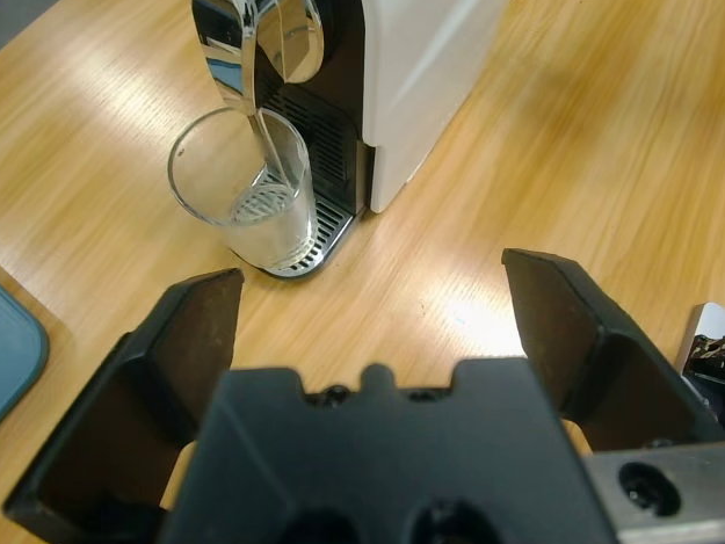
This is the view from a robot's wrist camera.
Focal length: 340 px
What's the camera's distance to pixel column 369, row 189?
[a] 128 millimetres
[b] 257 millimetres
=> b
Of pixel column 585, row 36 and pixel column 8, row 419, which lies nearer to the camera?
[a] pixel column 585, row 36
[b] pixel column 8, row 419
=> b
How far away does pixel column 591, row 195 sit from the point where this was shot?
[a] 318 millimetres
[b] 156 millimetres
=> a
